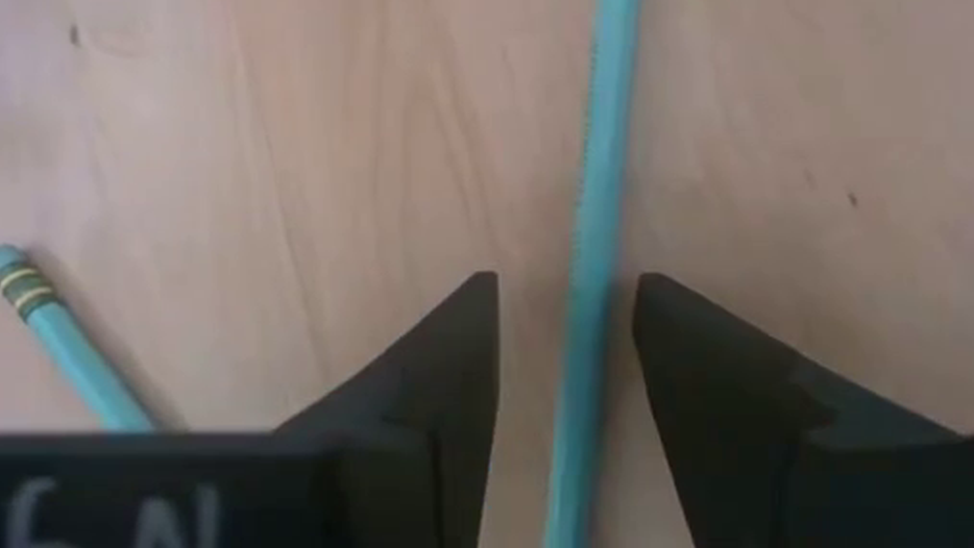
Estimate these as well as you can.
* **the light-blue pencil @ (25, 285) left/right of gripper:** left
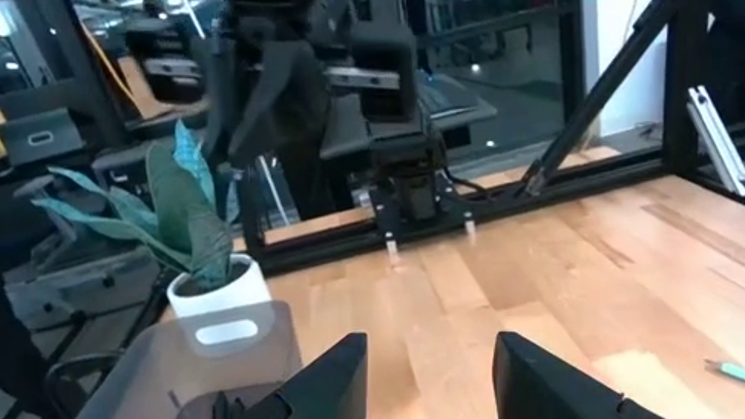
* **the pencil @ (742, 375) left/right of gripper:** right
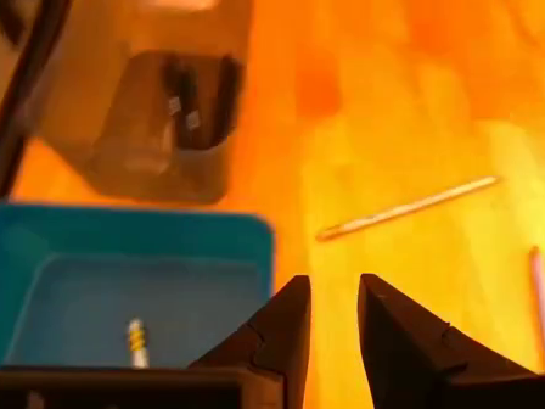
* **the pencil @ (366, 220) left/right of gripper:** right
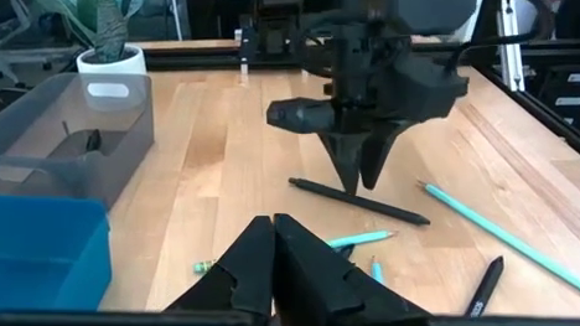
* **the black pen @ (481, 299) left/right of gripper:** right
